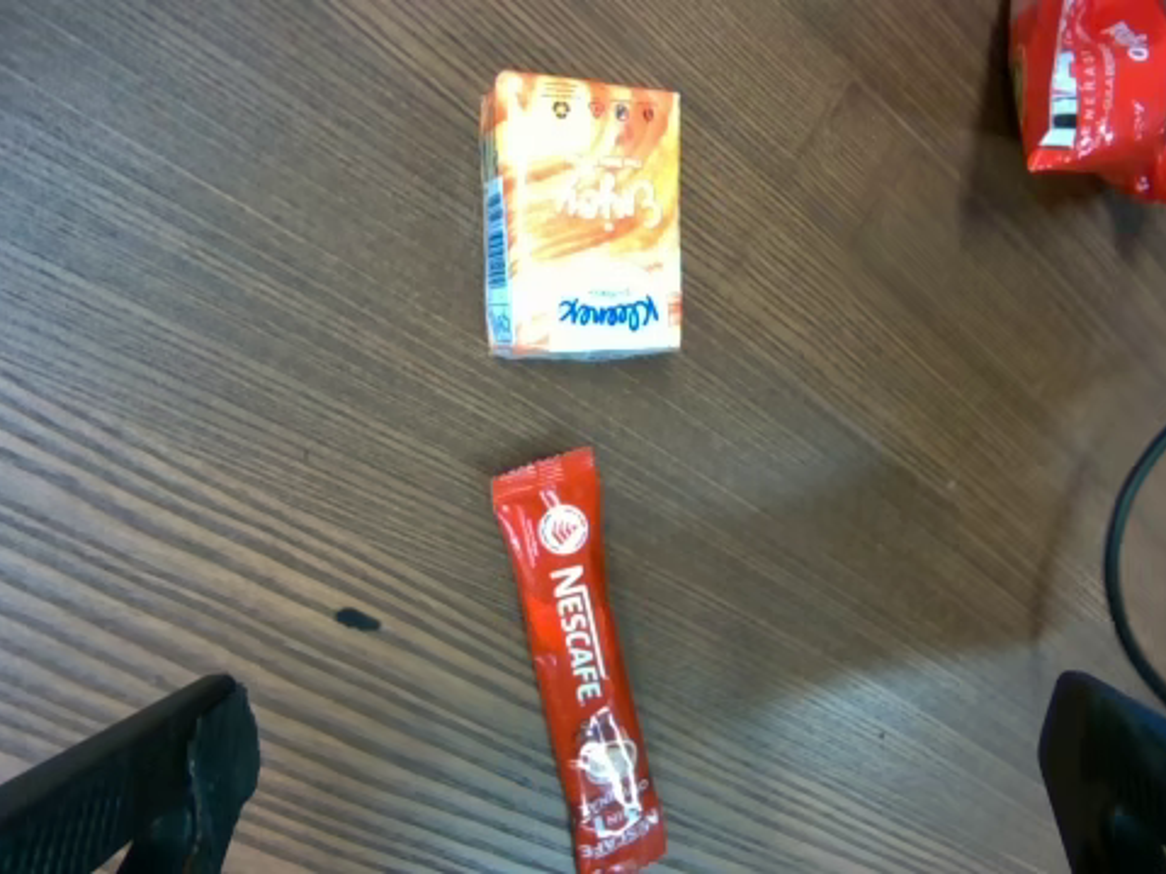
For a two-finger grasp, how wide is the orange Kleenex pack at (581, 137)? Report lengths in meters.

0.054m

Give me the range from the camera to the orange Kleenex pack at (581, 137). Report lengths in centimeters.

21.2cm

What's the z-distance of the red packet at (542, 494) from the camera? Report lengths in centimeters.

23.9cm

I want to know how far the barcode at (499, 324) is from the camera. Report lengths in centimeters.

22.0cm

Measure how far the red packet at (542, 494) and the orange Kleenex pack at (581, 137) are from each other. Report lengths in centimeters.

10.3cm

